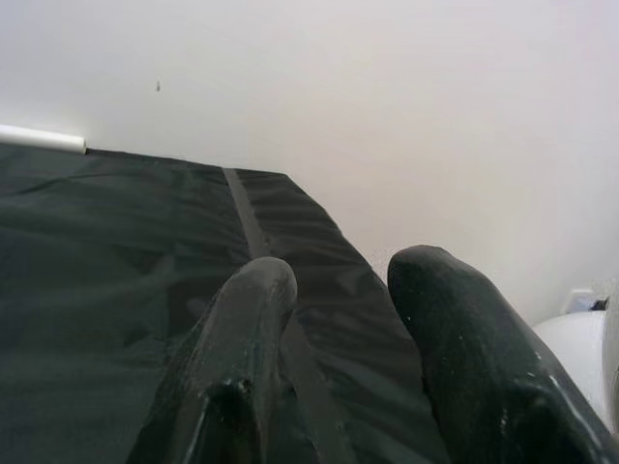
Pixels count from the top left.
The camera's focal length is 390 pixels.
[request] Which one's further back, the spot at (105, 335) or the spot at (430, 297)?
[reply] the spot at (105, 335)
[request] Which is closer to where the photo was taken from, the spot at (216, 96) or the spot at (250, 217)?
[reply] the spot at (250, 217)
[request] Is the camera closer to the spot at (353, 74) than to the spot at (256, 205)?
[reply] no
